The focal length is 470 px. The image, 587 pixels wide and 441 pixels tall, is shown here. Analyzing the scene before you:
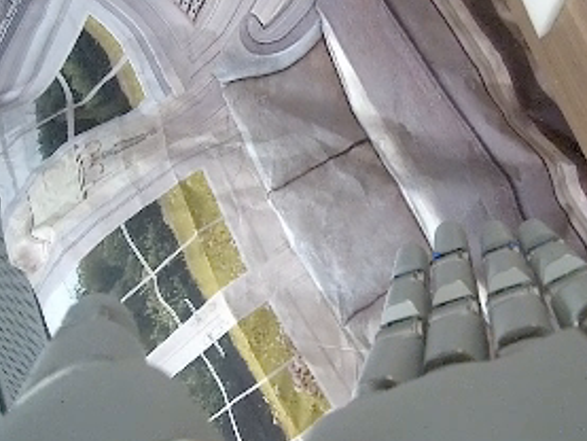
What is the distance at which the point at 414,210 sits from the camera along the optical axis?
0.578 m

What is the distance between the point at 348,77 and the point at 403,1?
11.3cm

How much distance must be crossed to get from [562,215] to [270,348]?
403 mm

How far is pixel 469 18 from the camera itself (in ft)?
1.927

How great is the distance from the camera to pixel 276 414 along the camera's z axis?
592 millimetres

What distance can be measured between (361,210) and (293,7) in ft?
0.940

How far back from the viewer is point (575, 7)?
1.255 feet

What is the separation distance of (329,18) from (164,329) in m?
0.443

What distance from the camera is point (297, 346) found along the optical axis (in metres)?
0.598

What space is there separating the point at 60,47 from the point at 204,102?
293 millimetres

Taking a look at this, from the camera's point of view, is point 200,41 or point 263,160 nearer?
point 263,160

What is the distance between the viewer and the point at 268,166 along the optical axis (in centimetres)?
65.4

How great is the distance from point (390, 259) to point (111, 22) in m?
0.571

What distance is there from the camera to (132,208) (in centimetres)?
69.9

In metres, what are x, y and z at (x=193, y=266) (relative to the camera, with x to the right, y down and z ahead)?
(-0.120, 0.056, 0.644)

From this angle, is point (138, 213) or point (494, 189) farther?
point (138, 213)

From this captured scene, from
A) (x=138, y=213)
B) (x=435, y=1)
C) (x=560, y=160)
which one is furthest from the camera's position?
(x=138, y=213)

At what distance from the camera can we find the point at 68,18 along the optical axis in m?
0.860

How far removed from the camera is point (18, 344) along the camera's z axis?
153.7 centimetres

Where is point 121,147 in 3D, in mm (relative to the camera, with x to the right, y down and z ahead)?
(-236, -94, 762)

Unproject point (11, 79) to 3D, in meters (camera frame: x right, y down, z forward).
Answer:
(-0.447, -0.208, 0.919)

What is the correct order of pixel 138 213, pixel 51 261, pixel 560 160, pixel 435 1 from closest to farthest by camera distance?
pixel 560 160 < pixel 435 1 < pixel 138 213 < pixel 51 261
